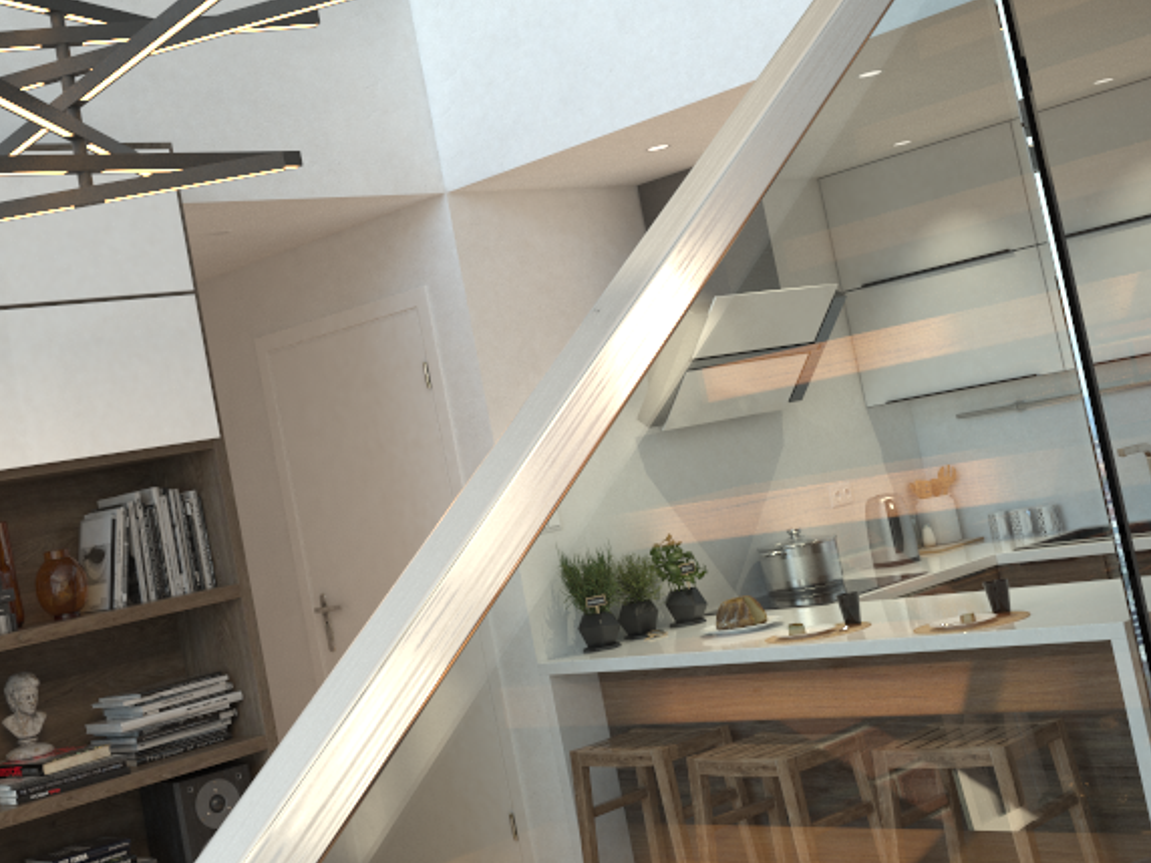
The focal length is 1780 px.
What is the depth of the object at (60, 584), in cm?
444.1
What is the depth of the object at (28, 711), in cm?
441.2
